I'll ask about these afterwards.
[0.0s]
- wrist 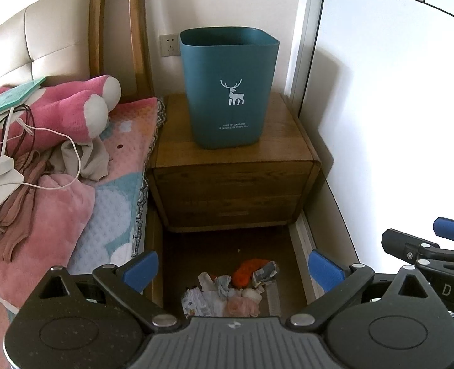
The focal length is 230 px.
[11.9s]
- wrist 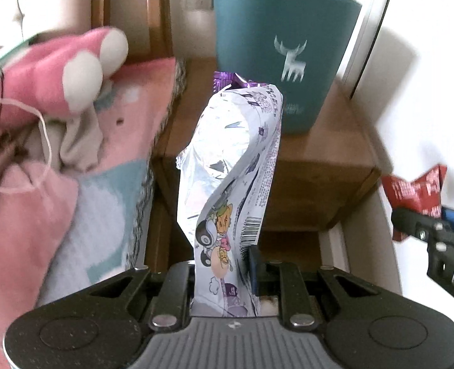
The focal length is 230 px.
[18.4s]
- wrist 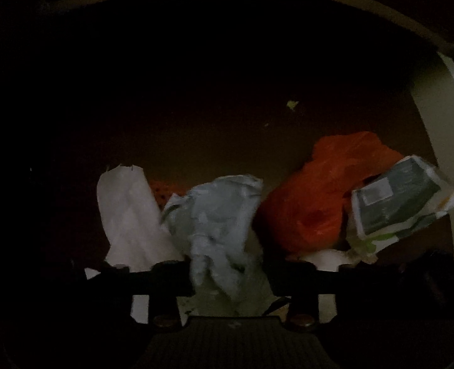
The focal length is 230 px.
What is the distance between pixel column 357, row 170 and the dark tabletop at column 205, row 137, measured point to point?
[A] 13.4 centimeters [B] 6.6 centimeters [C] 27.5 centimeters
[A] 13.4 centimeters
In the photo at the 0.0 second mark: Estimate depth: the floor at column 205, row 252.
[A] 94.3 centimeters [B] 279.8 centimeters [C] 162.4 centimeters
[A] 94.3 centimeters
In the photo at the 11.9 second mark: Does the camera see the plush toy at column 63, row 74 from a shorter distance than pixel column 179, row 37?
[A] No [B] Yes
[B] Yes
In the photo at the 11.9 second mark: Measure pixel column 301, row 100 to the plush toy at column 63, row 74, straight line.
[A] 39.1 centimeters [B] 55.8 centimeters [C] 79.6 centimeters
[A] 39.1 centimeters
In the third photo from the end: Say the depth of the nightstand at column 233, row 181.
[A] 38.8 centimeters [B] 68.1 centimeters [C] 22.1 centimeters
[B] 68.1 centimeters
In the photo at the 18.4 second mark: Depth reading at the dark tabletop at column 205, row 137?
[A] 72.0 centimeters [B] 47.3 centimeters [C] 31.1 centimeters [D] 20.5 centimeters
[D] 20.5 centimeters
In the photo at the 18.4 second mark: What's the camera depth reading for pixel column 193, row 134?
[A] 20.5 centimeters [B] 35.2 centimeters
[A] 20.5 centimeters
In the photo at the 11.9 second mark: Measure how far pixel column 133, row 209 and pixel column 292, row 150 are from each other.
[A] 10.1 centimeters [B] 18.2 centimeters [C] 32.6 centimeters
[C] 32.6 centimeters
